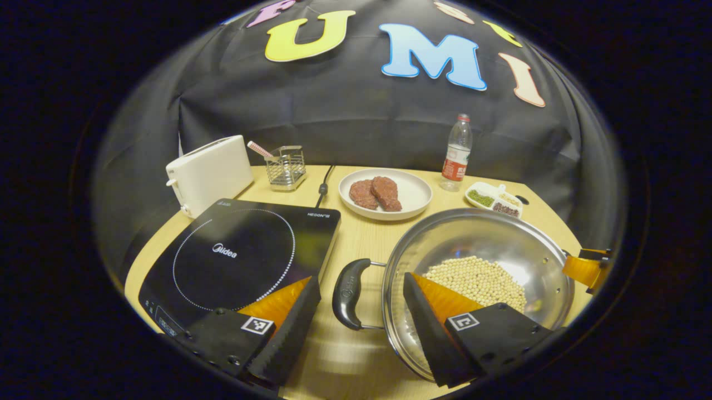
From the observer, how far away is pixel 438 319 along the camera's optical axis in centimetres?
7.2

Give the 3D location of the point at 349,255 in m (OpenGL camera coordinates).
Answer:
(-0.012, -0.093, -0.266)

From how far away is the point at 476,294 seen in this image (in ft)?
0.55

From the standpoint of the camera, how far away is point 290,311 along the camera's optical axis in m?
0.09

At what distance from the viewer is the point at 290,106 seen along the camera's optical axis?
48.2 centimetres

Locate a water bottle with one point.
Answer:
[457,153]

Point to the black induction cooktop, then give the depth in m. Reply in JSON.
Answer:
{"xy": [239, 255], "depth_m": 0.184}

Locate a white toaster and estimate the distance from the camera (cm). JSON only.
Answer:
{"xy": [208, 173], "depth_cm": 30.8}

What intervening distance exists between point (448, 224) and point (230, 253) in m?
0.30

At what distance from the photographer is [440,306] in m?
0.09

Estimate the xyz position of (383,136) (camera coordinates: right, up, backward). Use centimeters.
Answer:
(8.6, 24.1, -52.7)

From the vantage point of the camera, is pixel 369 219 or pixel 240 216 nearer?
pixel 240 216

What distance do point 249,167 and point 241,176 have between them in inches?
1.94

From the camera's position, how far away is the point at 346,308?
11.0 cm

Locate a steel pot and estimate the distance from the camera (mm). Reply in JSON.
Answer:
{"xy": [473, 233], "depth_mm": 229}

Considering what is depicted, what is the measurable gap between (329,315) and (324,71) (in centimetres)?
67.8

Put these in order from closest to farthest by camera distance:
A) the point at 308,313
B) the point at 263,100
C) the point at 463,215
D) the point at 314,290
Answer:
the point at 308,313
the point at 314,290
the point at 463,215
the point at 263,100

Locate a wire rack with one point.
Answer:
(286, 167)

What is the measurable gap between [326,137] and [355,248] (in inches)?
17.12

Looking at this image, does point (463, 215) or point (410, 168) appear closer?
point (463, 215)

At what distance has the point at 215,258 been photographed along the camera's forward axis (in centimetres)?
17.3

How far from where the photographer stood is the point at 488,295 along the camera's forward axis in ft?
0.52
